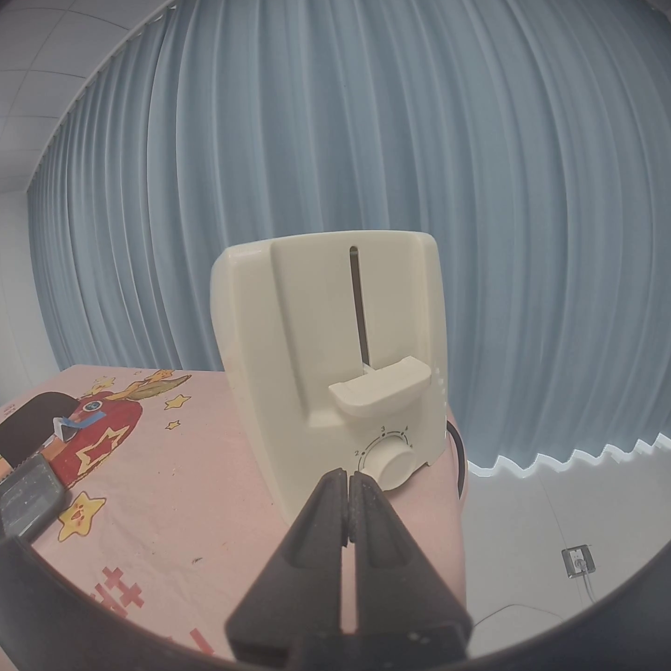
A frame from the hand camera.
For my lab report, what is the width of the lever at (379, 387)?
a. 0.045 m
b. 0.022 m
b. 0.022 m
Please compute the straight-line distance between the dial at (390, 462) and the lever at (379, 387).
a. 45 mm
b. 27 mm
a. 45 mm
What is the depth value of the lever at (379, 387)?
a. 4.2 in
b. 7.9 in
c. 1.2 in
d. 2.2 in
a. 4.2 in
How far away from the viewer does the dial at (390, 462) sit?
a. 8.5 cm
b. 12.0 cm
b. 12.0 cm
